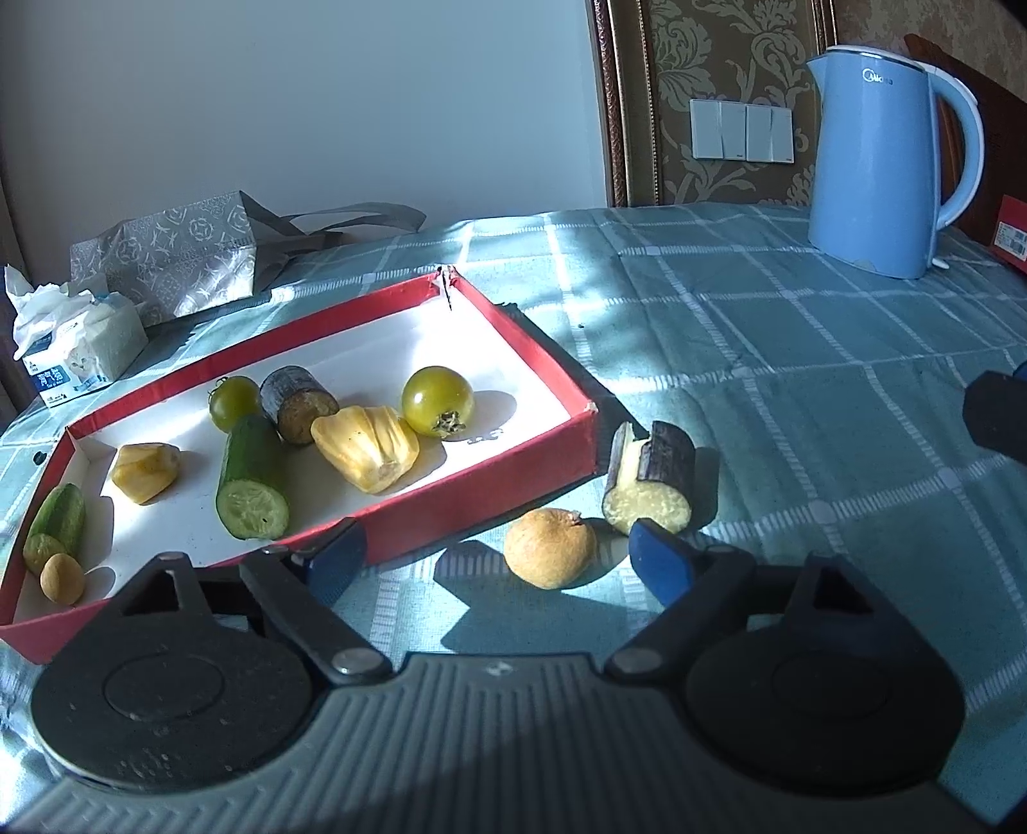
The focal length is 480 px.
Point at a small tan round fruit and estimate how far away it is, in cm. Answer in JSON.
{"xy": [551, 545], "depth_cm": 15.3}
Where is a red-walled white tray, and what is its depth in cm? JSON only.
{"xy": [526, 444], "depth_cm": 17.6}
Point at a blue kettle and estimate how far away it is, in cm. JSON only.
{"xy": [879, 215], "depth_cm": 32.5}
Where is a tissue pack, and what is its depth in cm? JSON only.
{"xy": [90, 348], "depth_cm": 33.9}
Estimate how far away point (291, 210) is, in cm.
69.1
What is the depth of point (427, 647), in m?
0.15
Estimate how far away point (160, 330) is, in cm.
45.3
